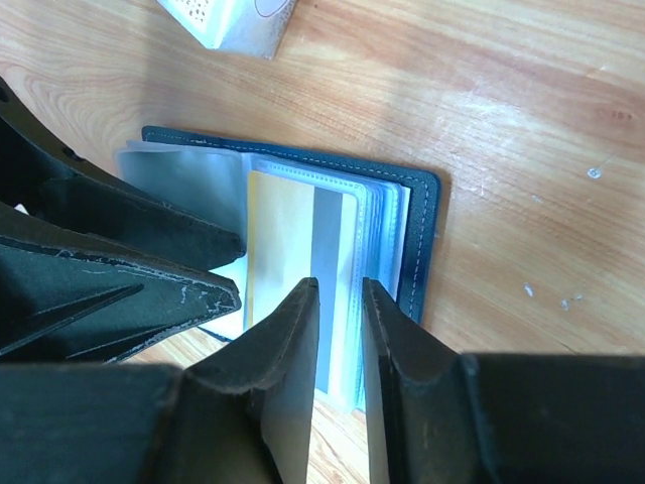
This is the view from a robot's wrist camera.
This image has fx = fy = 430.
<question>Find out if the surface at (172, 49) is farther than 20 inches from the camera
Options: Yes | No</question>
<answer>No</answer>
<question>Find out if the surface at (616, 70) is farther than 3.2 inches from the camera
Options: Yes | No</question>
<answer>Yes</answer>
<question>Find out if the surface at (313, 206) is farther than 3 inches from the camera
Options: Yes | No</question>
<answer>Yes</answer>
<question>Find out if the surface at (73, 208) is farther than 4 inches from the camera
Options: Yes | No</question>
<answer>Yes</answer>
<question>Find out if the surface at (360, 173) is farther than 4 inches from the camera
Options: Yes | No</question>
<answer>Yes</answer>
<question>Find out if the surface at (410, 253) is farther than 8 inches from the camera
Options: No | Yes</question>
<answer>No</answer>
